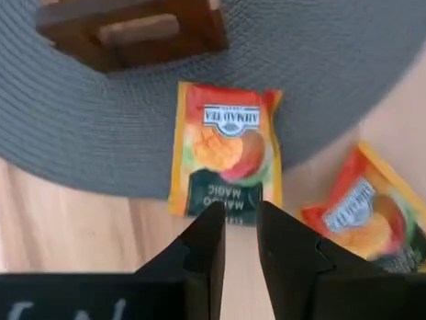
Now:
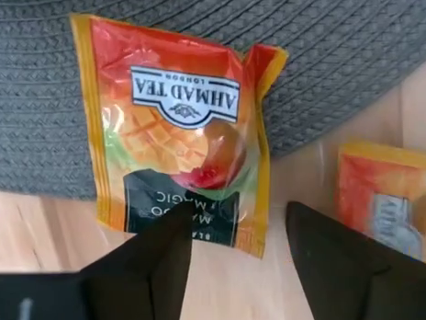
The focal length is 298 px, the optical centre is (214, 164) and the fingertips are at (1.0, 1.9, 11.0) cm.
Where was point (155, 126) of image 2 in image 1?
[213, 138]
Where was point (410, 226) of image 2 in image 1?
[370, 204]
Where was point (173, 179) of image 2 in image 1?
[219, 175]
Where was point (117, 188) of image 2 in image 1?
[184, 184]
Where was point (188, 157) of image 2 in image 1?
[230, 157]
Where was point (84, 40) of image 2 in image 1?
[182, 94]
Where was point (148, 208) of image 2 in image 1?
[201, 199]
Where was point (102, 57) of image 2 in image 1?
[190, 102]
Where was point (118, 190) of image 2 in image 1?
[184, 186]
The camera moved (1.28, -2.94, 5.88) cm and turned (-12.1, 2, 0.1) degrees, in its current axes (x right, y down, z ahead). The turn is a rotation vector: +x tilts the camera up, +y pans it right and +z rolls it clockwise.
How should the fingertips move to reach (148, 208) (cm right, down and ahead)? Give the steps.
Same point in image 1: (201, 199)
Lens distortion: small
Corrected for the turn = (201, 199) rotated by (12.1, -2, -0.1) degrees = (191, 136)
Disparity in y = 136 - 208 = -72 px
Pixels from centre = 136 - 164 = -28 px
Depth = (focal length × move down - pixels from centre × move ahead) / disparity = (298 × (-2.94) - (-28) × 5.88) / (-72) = (-876.12 - (-164.64)) / (-72) = -711.48 / (-72) = 9.9 cm
Right of the camera = (x - centre x) × depth / focal length = (148 - 214) × 9.9 / 298 = -2.2 cm
Down from the camera = (y - centre y) × depth / focal length = (208 - 164) × 9.9 / 298 = 1.5 cm
Offset = (right, down, depth) - fingertips = (-2.2, 1.5, 9.9) - (1.0, 1.9, 11.0) = (-3.2, -0.4, -1.1) cm
Would closing now pinch that exact spot? maybe
